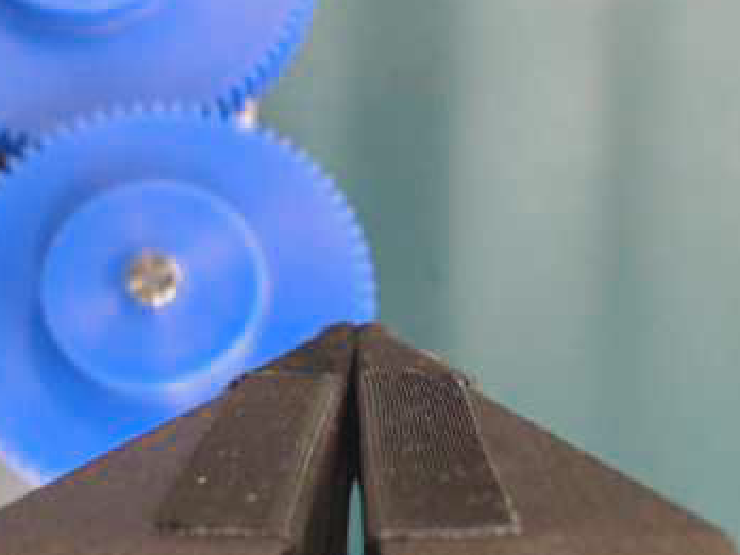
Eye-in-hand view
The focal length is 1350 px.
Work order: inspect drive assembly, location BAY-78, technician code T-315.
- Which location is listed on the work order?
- The location listed is BAY-78.
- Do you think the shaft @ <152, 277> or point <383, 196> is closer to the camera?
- the shaft @ <152, 277>
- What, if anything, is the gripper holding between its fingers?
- The gripper doesn't appear to be holding anything.
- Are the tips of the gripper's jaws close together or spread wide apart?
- Close together
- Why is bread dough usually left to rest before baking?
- Resting gives the yeast time to produce gas, which makes the dough rise.
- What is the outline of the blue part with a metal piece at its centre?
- It is round, with small teeth around its edge.
